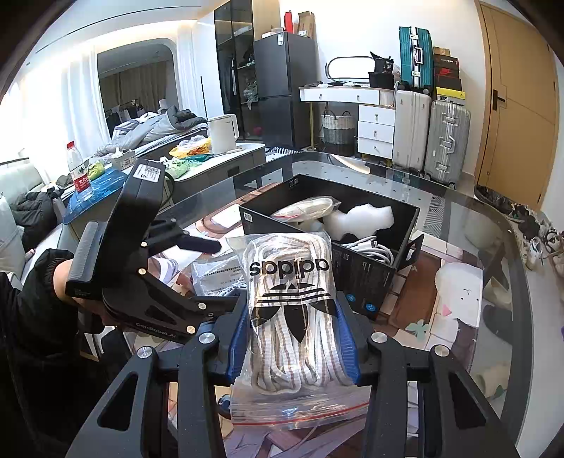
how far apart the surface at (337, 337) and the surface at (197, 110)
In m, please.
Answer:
3.85m
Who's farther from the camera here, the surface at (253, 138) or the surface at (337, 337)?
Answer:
The surface at (253, 138)
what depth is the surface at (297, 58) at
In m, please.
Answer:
1.68m
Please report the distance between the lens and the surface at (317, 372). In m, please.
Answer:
0.09m
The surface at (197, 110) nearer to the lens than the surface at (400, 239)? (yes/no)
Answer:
No
